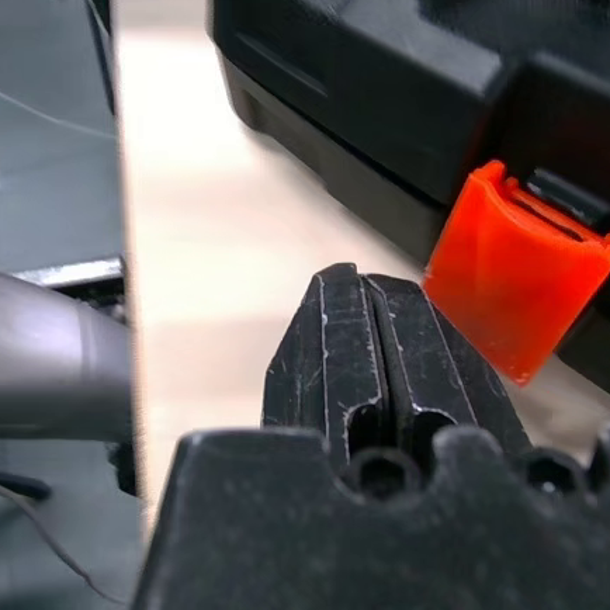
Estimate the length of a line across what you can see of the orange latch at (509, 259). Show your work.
True span ≈ 2.9 cm
Endpoints: (450, 212), (580, 314)
Apparent span = √((580 - 450)² + (314 - 212)²) = 165 px
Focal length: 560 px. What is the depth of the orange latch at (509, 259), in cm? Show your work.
Distance from the camera = focal length · true span / apparent span = 560 · 2.9 / 165 = 9.8 cm
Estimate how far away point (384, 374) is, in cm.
6.7
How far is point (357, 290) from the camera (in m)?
0.084
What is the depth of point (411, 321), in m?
0.076
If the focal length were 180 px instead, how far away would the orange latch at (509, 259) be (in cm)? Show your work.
Distance from the camera = focal length · true span / apparent span = 180 · 2.9 / 165 = 3.2 cm
